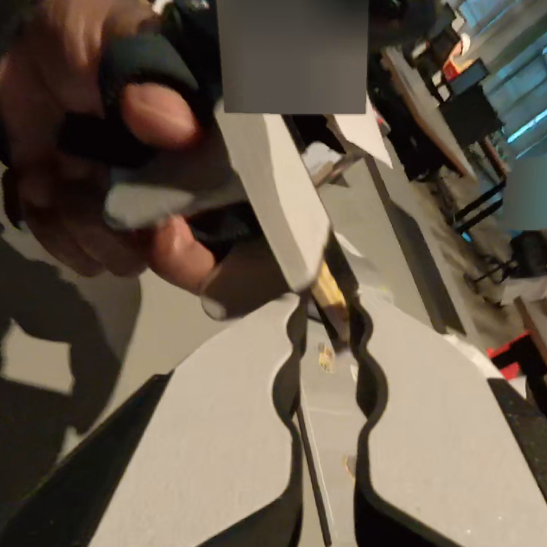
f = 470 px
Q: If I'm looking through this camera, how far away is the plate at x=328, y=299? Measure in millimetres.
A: The camera is 135 mm from the plate at x=328, y=299.
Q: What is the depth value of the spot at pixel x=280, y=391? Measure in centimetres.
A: Maybe 9.1 cm.
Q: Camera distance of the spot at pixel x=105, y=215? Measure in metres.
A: I'd estimate 0.150 m.
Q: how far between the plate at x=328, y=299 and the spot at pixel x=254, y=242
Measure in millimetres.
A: It's about 68 mm.
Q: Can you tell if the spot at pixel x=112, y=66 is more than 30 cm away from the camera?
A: No
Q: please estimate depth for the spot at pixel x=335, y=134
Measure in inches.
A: The depth is 20.6 in.
